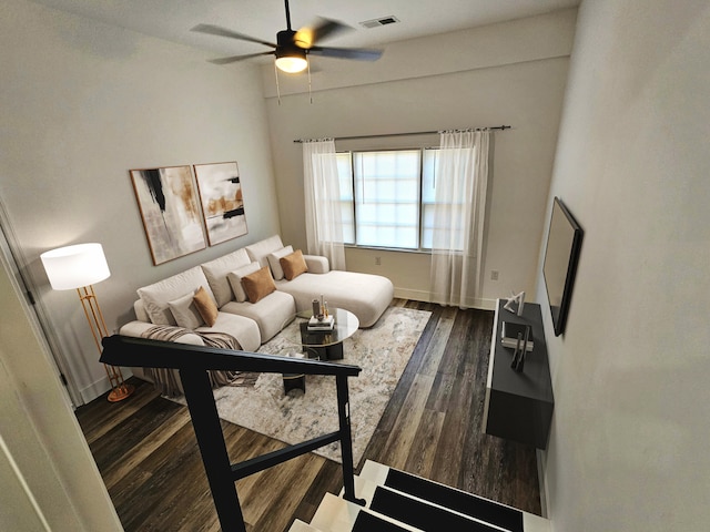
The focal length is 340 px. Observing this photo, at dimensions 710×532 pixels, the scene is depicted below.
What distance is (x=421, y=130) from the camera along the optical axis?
4.11m

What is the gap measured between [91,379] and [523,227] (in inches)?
186

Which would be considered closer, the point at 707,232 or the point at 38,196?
the point at 707,232

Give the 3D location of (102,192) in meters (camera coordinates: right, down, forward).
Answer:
(-2.32, -0.68, 3.08)

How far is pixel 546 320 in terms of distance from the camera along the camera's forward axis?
2.78 meters

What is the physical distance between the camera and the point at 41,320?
2.72 m

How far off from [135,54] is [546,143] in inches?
166

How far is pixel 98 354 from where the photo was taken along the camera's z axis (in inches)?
124

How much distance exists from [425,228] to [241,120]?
113 inches

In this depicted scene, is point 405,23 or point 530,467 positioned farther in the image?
point 405,23

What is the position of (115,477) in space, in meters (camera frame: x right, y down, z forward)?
(-1.65, 1.46, 2.31)

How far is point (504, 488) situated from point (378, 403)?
1.07 meters

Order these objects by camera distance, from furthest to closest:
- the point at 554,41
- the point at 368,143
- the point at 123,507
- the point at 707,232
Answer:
1. the point at 368,143
2. the point at 554,41
3. the point at 123,507
4. the point at 707,232

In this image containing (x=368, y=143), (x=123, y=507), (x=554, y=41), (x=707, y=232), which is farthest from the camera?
(x=368, y=143)

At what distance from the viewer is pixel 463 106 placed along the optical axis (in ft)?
12.6

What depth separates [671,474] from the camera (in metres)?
0.78

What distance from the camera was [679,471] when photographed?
0.75 meters

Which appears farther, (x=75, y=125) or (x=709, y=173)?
(x=75, y=125)

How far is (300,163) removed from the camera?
501 centimetres

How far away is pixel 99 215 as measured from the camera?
10.1 ft

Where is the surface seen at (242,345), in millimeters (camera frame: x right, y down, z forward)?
(-1122, 791, 3350)

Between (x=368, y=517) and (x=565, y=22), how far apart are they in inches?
170

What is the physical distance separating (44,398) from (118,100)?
368cm
